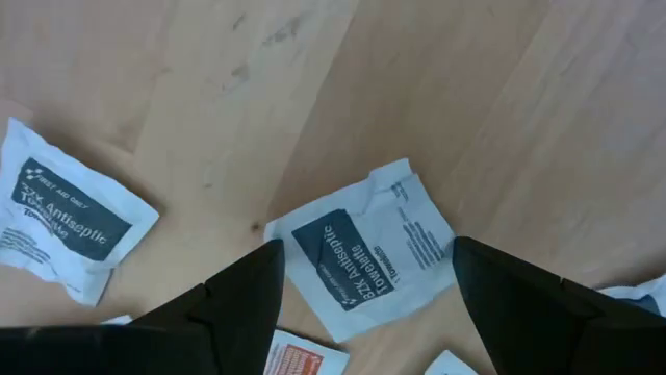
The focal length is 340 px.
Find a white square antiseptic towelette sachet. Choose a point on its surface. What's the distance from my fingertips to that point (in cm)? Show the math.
Where the fingertips would meet: pixel (367, 249), depth ≈ 11.0 cm
White square antiseptic towelette sachet: pixel (362, 245), depth ≈ 11.3 cm
Ahead = object depth - fingertip depth = 11.3 - 11.0 = 0.3 cm
Right of the fingertips ≈ -0.1 cm
Down from the fingertips ≈ -0.1 cm
Total distance = √(ahead² + right² + down²) = √(0.3² + (-0.1)² + (-0.1)²) = 0.3 cm
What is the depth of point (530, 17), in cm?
8.9
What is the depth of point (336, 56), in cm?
9.5
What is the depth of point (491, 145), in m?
0.100
